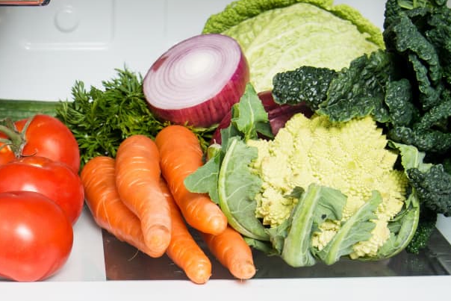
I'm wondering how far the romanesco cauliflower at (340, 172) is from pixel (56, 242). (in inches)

Roughly 8.2 inches.

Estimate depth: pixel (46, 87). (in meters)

The depth is 1.241 meters.

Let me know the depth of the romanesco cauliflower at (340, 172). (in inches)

Close to 36.6 inches.

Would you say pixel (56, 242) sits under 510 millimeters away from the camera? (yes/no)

No

